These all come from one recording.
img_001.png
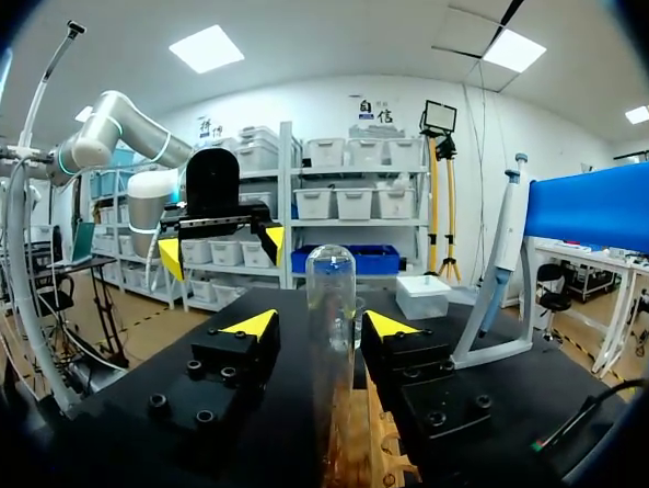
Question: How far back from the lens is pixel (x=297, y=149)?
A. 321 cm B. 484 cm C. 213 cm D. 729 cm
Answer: C

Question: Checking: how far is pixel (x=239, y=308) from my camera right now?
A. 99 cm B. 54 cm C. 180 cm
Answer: B

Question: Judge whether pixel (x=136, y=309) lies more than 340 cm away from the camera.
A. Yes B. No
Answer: B

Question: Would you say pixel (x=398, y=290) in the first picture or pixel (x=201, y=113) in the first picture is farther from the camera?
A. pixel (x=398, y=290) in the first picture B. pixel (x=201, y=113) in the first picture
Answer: B

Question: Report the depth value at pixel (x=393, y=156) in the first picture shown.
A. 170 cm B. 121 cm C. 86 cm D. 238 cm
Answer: A

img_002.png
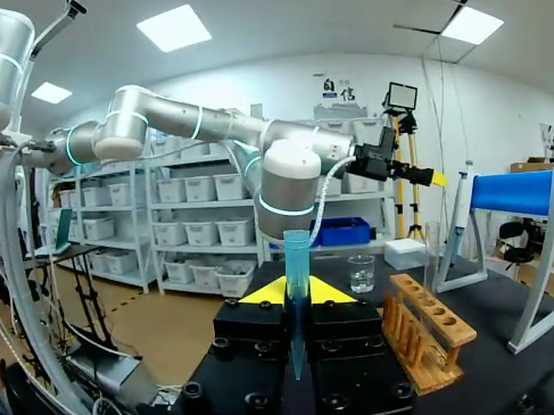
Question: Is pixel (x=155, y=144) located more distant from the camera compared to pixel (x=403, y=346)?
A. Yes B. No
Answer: A

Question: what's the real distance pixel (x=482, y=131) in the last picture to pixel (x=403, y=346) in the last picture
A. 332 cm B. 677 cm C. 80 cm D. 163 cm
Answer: A

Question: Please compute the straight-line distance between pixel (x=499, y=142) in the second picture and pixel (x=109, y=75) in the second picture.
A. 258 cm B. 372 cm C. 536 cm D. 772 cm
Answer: C

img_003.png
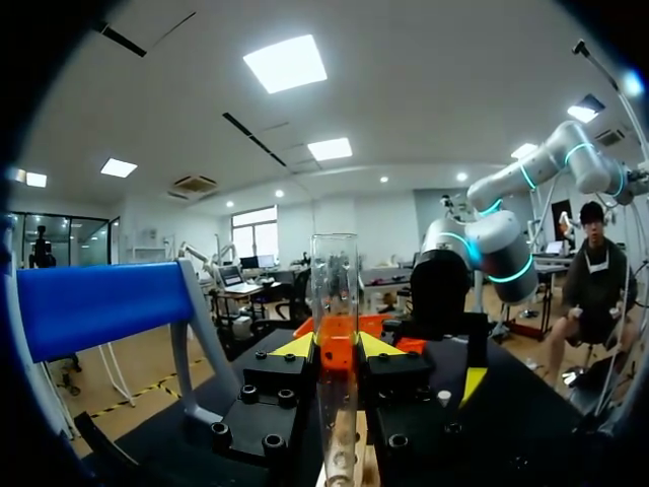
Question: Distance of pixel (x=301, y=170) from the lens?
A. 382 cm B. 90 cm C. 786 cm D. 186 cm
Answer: A

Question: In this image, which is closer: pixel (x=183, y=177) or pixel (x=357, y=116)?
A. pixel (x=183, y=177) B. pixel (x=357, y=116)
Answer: B

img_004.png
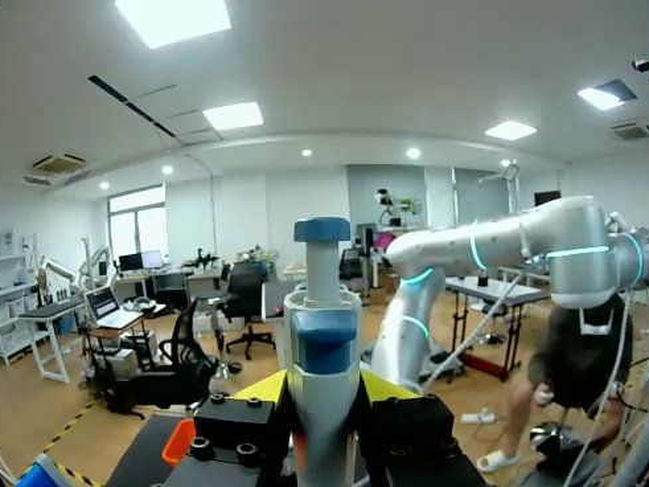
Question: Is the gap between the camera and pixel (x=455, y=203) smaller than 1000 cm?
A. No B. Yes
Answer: B

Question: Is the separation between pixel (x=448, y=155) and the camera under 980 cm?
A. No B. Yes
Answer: B

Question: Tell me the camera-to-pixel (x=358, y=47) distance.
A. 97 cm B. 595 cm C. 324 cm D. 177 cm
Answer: D

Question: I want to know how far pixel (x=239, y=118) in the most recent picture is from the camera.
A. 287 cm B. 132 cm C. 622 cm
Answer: A

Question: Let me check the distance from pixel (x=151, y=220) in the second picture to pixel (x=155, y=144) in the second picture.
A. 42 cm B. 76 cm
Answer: B

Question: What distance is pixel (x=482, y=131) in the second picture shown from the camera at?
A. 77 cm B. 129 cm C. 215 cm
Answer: C

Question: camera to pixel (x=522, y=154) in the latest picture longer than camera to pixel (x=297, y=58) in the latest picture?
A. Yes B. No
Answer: A

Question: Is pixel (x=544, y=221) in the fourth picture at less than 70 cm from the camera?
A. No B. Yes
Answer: B

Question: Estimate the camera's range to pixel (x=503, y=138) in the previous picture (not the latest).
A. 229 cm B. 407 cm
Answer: A

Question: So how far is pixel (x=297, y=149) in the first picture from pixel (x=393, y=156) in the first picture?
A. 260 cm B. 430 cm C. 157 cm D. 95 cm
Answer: D

